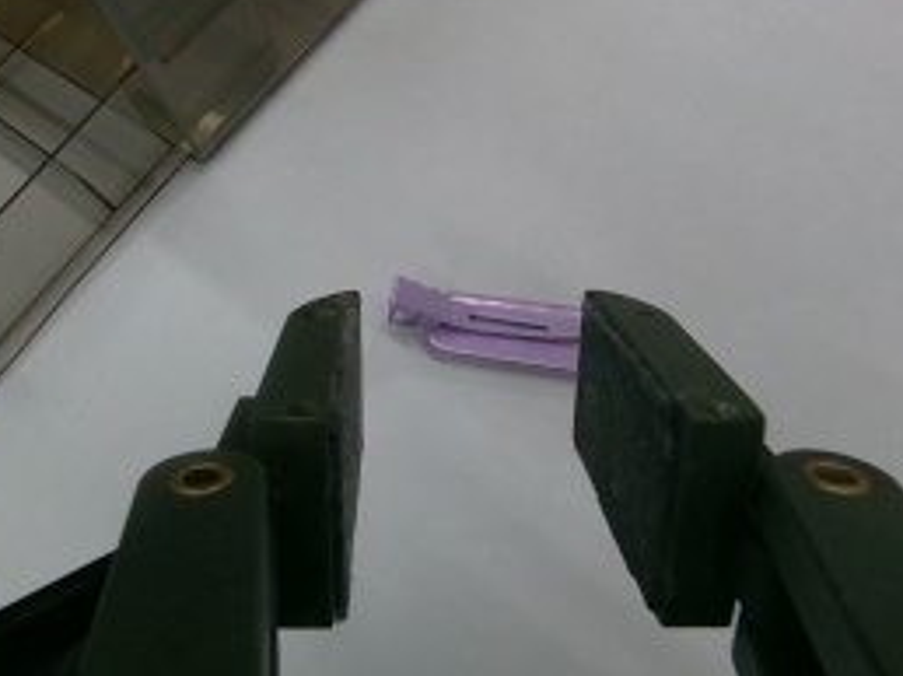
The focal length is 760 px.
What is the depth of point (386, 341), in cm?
17.6
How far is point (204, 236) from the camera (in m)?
0.195
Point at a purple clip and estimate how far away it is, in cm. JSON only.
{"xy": [481, 327], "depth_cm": 17.1}
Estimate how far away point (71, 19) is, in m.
0.234
